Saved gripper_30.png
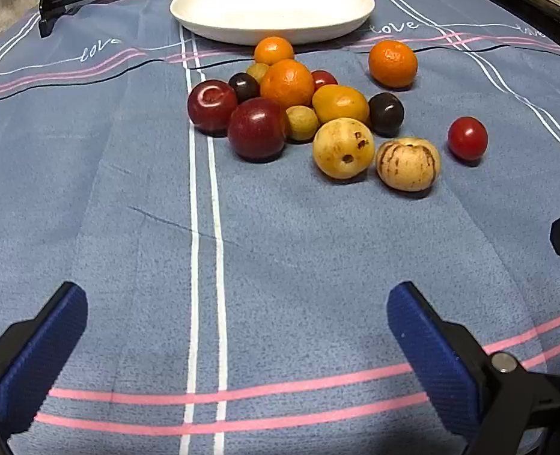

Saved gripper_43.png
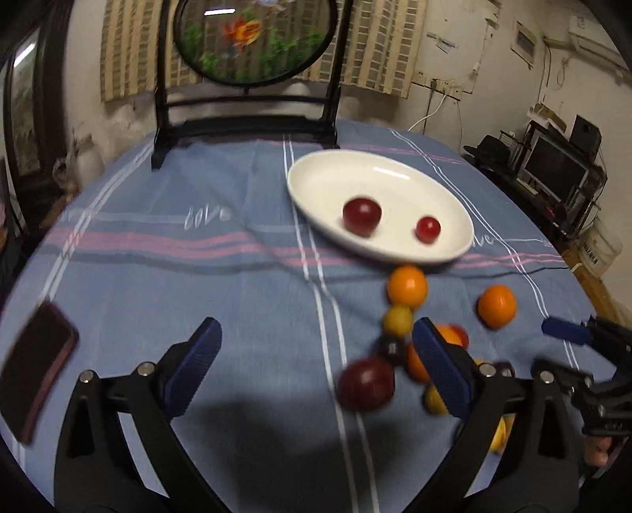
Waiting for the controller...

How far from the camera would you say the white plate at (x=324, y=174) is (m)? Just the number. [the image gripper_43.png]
0.342
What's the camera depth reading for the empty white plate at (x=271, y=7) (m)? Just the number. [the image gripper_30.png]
0.433
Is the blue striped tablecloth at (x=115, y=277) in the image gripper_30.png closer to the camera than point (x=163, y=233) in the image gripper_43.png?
yes
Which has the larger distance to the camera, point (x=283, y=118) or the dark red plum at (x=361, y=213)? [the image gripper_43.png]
point (x=283, y=118)
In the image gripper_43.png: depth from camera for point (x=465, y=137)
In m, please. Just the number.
1.126
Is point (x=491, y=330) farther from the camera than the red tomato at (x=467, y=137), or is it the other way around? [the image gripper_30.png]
red tomato at (x=467, y=137)
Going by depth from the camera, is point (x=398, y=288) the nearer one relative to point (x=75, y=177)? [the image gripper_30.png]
yes
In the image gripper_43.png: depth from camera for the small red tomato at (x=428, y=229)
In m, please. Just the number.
0.258
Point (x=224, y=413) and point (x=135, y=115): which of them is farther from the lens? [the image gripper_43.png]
point (x=135, y=115)
